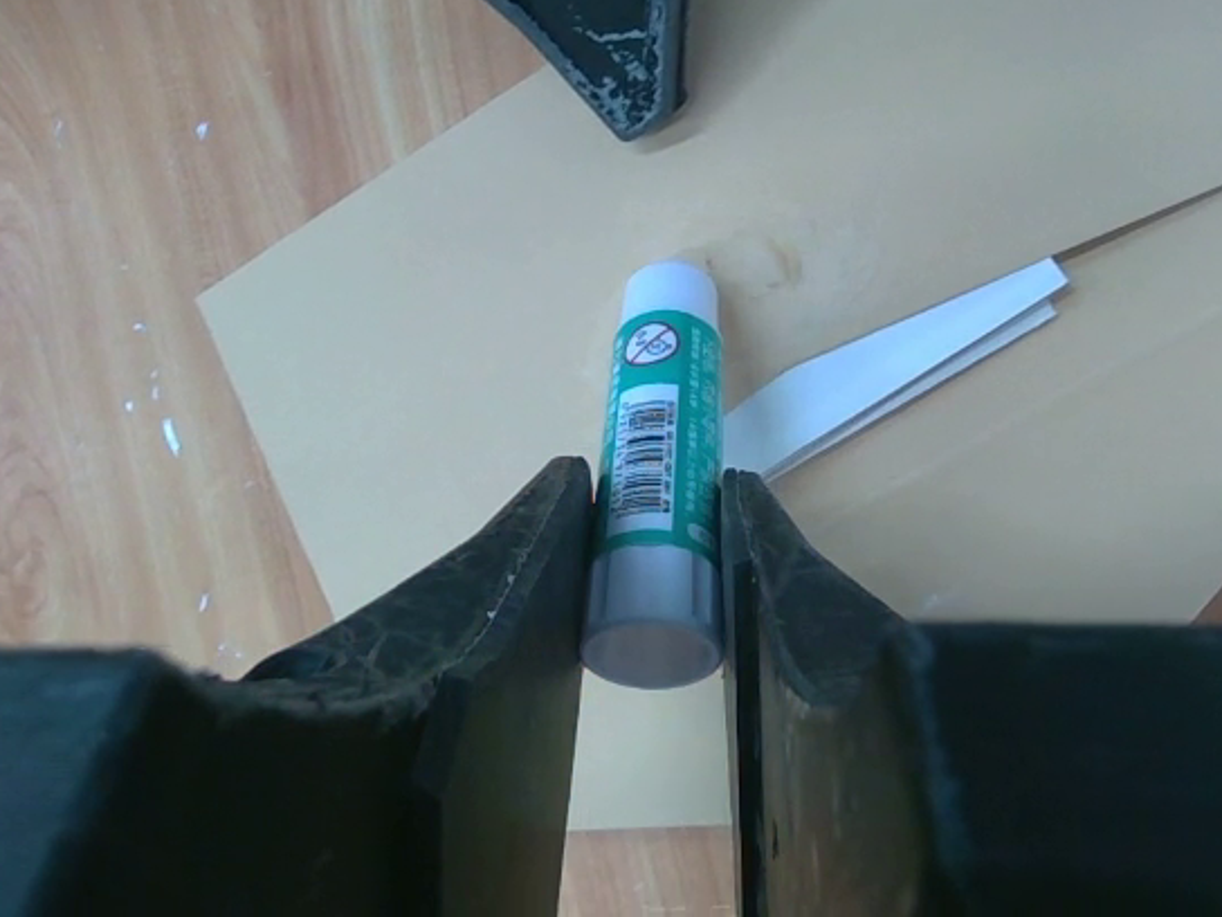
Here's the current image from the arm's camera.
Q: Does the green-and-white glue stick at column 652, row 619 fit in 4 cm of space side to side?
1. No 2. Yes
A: 2. Yes
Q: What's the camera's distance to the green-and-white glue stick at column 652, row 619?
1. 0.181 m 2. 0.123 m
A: 2. 0.123 m
